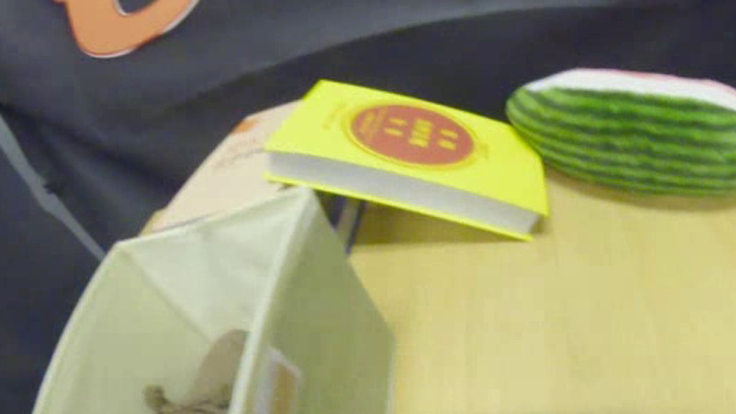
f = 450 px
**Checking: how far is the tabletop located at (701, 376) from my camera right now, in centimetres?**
22.9 centimetres

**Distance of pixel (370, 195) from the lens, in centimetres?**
40.8 centimetres

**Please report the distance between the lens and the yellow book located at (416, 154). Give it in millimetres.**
422 millimetres

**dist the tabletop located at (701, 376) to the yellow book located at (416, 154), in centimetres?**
32.6 centimetres

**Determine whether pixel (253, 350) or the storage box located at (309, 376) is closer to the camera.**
Pixel (253, 350)

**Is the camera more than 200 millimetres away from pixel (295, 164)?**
Yes

